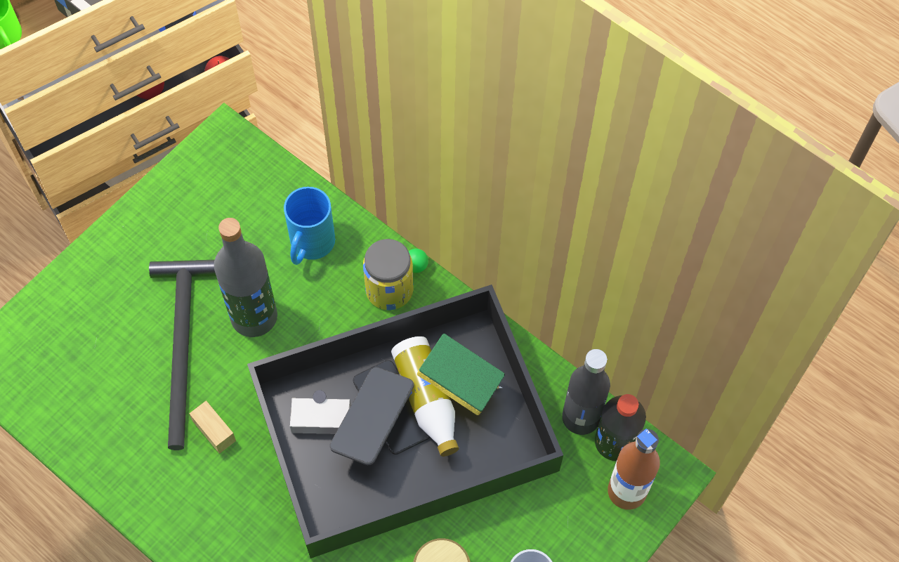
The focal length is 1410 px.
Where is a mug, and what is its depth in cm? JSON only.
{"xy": [307, 213], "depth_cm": 231.9}
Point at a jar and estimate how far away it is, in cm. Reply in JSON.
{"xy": [388, 274], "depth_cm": 217.8}
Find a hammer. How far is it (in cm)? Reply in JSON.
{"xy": [180, 337], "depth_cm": 222.2}
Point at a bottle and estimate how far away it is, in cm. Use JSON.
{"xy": [619, 425], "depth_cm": 205.7}
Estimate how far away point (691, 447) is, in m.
2.775
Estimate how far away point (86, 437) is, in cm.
217.5
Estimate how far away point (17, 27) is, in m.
2.696
